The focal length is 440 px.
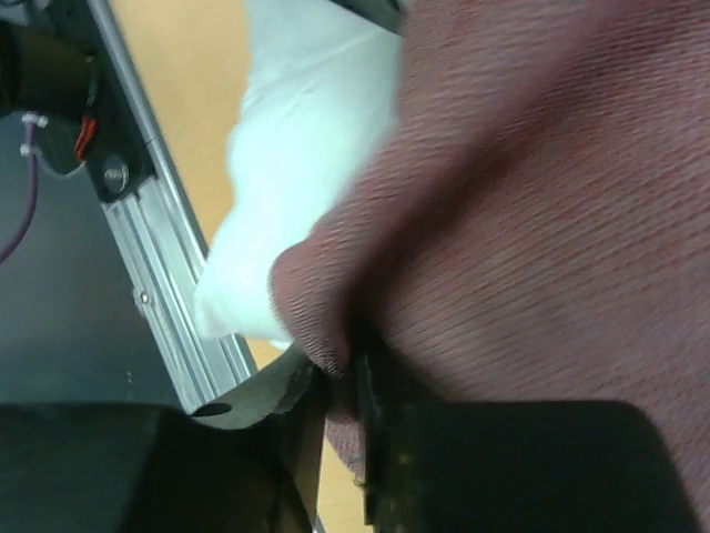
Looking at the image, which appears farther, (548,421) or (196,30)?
(196,30)

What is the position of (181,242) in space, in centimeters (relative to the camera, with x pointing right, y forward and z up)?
(-13.7, 33.9, 2.0)

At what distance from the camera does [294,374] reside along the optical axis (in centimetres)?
9.4

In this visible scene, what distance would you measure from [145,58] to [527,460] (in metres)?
0.384

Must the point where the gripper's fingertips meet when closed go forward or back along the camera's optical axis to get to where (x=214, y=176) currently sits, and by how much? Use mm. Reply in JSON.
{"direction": "forward", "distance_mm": 164}

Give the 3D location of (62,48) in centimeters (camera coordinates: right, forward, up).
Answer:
(-21.3, 31.3, 15.9)

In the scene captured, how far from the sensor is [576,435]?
0.032 m

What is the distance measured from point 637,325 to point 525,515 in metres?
0.094

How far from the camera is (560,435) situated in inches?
1.27

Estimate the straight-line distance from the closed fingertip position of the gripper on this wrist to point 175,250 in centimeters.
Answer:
23.9

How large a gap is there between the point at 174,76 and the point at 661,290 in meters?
0.331

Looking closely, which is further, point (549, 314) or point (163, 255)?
point (163, 255)

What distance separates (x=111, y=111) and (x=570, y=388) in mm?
376

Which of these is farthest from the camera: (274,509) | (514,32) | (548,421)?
(514,32)

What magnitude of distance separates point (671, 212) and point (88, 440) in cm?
11.5

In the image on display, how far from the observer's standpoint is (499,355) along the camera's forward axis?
112mm

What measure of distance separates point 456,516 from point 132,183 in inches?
14.88

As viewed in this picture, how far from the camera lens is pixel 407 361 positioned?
0.116 meters

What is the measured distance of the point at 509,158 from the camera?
4.17 inches

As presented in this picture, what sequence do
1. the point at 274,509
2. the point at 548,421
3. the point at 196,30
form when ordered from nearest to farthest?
the point at 548,421, the point at 274,509, the point at 196,30

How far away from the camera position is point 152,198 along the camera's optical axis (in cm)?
34.5

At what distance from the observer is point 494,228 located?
0.360 ft

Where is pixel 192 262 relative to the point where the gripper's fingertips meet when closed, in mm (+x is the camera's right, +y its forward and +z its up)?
(-121, 186, 24)

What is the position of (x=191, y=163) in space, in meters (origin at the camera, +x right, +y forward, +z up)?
(-0.123, 0.322, 0.077)

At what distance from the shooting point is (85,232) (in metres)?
0.401

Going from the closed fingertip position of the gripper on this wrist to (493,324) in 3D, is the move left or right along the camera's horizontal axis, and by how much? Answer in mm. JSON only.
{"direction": "right", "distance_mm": 39}

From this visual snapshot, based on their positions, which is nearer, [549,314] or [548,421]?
[548,421]
